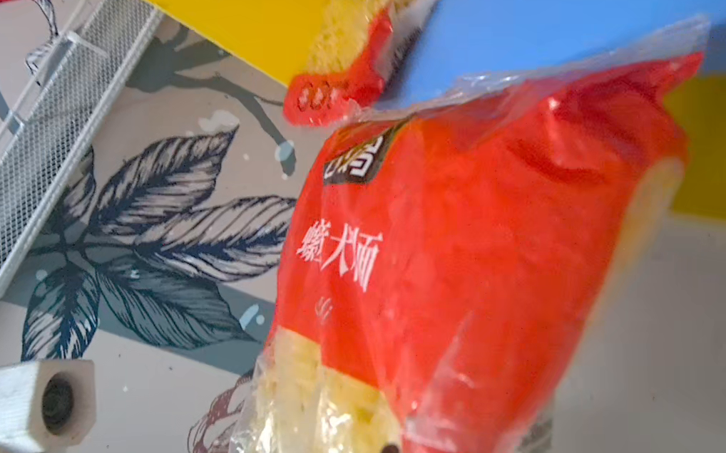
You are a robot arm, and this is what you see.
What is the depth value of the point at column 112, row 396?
Roughly 551 millimetres.
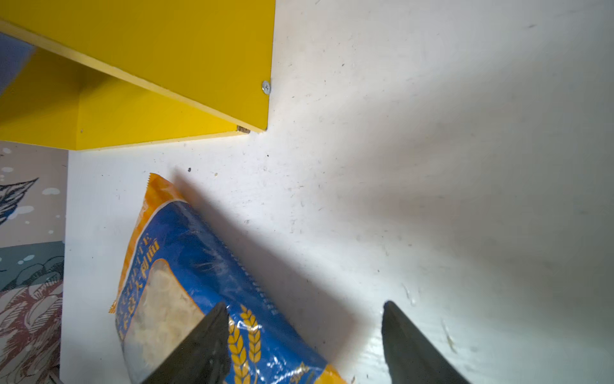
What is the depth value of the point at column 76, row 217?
Roughly 449 millimetres.
